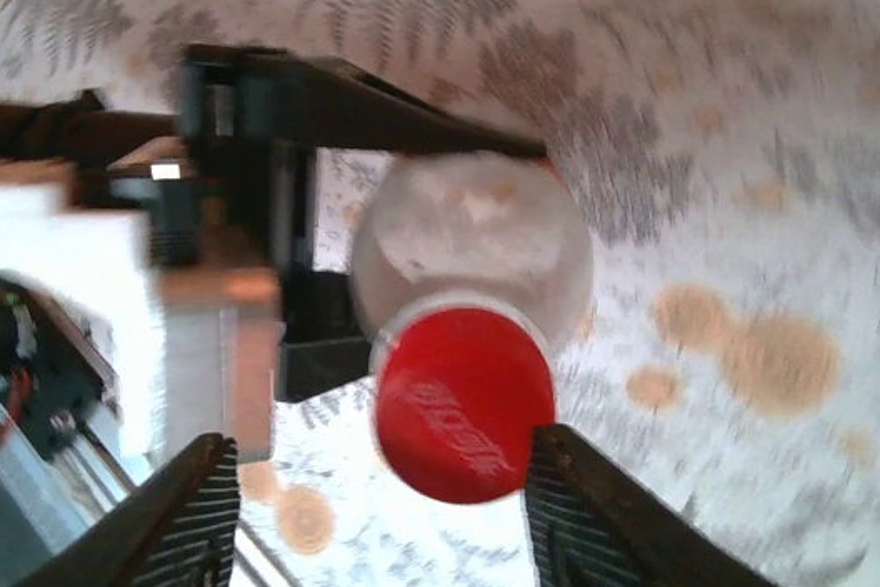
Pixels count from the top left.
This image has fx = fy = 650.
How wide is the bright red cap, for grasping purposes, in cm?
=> I'd say 2.8 centimeters.
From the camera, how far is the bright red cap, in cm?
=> About 9.7 centimeters.
